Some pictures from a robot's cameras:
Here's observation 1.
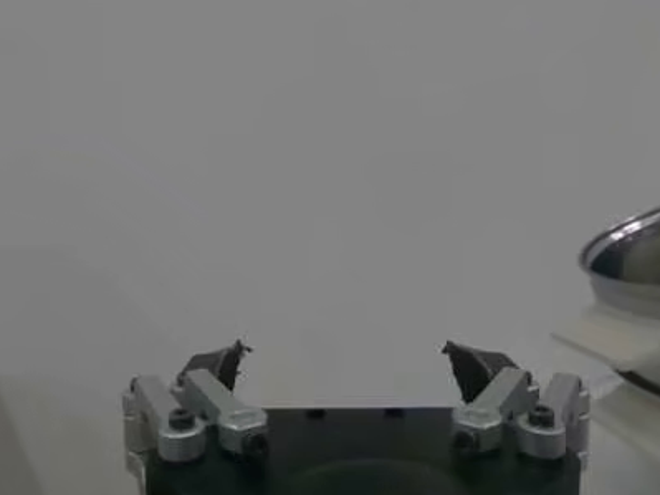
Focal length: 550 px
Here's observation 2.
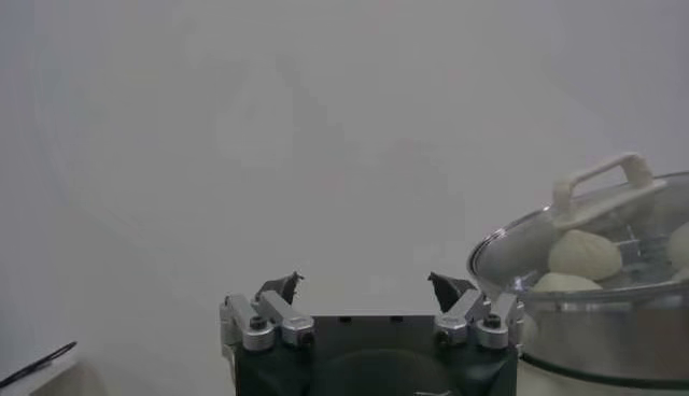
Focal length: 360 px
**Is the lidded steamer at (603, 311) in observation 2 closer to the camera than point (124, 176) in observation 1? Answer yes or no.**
Yes

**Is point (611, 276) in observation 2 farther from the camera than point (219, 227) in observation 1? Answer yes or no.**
No

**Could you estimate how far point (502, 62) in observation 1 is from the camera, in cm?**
Approx. 64.2 centimetres

